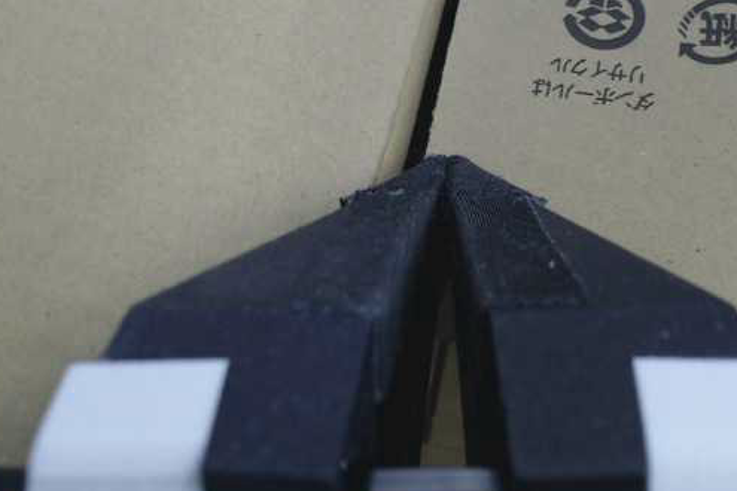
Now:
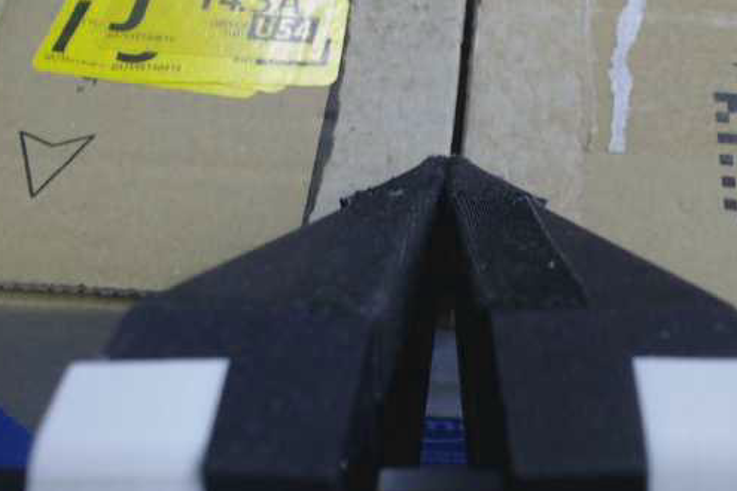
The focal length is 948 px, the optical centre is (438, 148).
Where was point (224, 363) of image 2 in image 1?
on the gripper
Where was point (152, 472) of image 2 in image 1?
on the gripper
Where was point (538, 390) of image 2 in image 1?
on the gripper
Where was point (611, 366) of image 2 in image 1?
on the gripper
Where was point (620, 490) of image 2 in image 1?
on the gripper
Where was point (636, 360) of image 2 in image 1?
on the gripper
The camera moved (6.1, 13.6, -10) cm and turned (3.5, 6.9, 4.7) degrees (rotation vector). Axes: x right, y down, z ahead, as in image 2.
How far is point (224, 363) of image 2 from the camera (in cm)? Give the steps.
Match in image 1: it moves with the camera, so can't triangulate
Depth by eye ≈ 7.3 cm
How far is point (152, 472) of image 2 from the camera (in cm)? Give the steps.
Match in image 1: it moves with the camera, so can't triangulate
Depth by eye ≈ 6.4 cm
